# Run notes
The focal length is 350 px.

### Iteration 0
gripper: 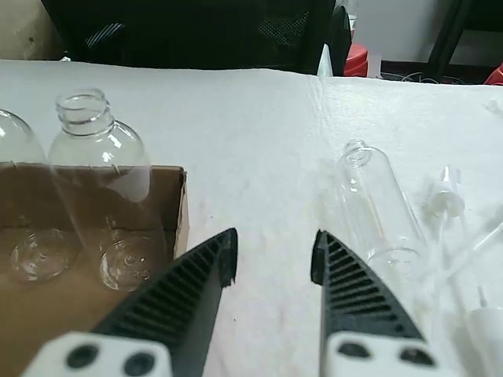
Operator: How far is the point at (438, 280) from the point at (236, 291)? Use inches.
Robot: 5.1
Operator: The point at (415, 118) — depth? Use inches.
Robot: 14.7
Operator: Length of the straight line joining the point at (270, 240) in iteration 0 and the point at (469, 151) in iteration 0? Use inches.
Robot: 8.8
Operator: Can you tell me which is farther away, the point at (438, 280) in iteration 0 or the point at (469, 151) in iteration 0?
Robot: point at (469, 151) in iteration 0

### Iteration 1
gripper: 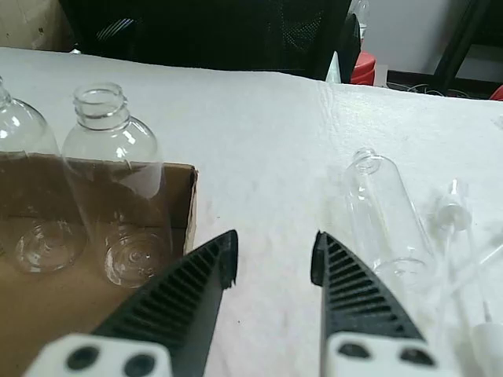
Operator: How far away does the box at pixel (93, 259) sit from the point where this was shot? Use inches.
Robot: 8.3
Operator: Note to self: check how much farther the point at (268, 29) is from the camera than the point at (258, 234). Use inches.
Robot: 10.4
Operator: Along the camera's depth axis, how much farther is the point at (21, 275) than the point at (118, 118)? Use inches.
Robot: 2.2

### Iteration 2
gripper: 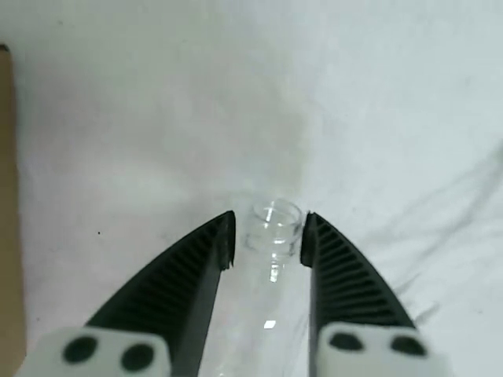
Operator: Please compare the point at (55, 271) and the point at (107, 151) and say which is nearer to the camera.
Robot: point at (107, 151)
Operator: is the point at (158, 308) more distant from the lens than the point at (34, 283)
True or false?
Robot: False.
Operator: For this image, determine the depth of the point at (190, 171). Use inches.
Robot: 5.5

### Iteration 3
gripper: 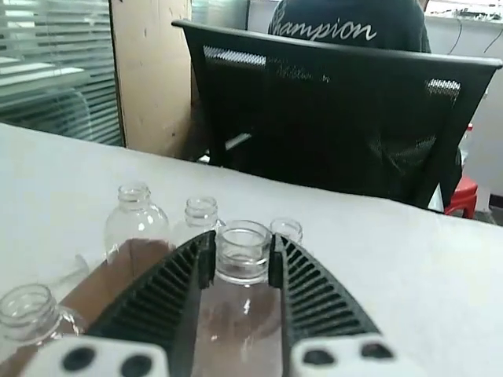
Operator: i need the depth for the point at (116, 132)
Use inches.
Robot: 43.5
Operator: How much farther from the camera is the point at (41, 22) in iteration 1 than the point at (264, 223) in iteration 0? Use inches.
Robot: 33.7
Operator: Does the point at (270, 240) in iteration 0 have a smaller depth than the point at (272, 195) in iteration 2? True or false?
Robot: False.
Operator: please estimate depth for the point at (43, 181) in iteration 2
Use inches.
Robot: 5.7
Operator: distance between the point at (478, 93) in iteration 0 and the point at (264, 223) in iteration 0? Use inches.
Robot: 13.4
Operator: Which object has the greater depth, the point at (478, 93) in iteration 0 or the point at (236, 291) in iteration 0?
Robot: point at (478, 93) in iteration 0
